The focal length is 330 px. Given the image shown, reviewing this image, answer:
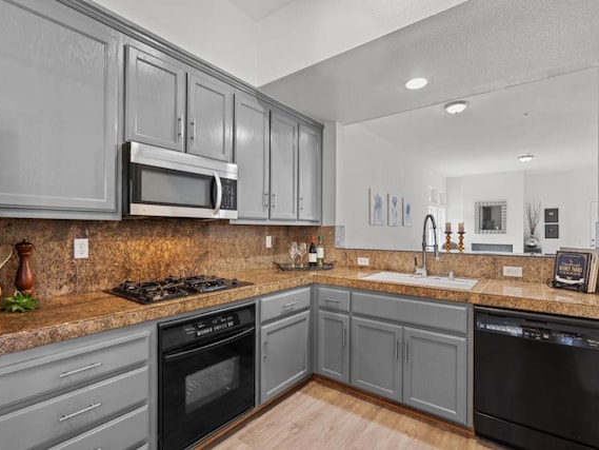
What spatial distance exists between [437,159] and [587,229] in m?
3.55

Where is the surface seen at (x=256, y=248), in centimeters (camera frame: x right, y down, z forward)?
(-40, 21, 307)

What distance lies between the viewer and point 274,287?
7.50 feet

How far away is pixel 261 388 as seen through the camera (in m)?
2.22

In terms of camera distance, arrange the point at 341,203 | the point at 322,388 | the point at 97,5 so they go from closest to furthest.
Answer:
the point at 97,5 < the point at 322,388 < the point at 341,203

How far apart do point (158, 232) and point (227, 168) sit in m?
0.65

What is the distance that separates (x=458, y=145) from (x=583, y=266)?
3460 mm

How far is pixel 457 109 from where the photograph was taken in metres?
3.22

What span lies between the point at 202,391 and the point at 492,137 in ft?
15.6

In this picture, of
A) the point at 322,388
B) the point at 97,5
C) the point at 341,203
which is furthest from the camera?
the point at 341,203

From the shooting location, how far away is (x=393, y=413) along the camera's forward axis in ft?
7.66

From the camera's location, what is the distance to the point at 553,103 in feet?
11.1

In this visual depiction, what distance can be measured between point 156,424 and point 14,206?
120 centimetres

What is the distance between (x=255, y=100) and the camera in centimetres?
258

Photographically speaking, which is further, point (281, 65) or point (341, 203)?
point (341, 203)

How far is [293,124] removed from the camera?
3.01m

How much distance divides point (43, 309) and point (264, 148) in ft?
5.90

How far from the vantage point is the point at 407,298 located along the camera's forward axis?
226 cm

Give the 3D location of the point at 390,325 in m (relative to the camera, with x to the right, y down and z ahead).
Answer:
(0.63, 0.70, 2.33)

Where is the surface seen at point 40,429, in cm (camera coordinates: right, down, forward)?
(-99, 78, 125)

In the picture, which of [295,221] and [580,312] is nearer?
[580,312]

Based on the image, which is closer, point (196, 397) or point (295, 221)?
point (196, 397)

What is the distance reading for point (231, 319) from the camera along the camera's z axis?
198 cm
